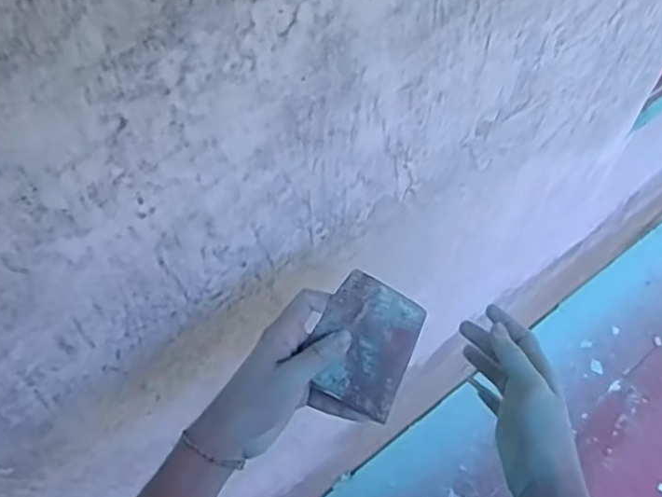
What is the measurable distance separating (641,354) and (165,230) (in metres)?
2.030

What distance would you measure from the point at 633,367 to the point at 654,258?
42.5 cm

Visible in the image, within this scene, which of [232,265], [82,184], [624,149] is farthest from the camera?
[624,149]

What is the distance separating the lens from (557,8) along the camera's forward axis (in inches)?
23.12

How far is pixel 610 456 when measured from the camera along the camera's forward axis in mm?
2006

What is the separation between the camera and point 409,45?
48.9 cm

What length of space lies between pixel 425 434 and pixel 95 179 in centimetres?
177.4

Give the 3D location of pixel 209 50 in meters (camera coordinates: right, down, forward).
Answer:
(-0.068, -0.112, 0.377)

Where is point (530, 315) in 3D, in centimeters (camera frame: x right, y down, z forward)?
(56.8, 19.2, 184.3)

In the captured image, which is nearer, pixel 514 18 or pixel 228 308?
pixel 514 18

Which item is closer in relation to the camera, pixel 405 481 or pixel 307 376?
pixel 307 376

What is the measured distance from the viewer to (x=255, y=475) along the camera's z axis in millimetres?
1355

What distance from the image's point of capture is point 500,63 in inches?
23.62

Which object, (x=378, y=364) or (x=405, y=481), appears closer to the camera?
(x=378, y=364)

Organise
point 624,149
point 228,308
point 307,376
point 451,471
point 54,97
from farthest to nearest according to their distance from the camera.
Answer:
point 451,471
point 624,149
point 228,308
point 307,376
point 54,97

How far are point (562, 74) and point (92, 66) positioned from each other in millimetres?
537

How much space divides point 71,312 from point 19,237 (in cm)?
10.7

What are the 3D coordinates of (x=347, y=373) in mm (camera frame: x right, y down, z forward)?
(14, 102, 544)

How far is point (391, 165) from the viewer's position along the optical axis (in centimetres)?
62.2

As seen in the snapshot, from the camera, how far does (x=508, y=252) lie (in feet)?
3.791

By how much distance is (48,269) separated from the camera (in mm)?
444

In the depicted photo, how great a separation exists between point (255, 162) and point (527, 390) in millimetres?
272

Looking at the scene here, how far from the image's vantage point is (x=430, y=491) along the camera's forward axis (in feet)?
6.486
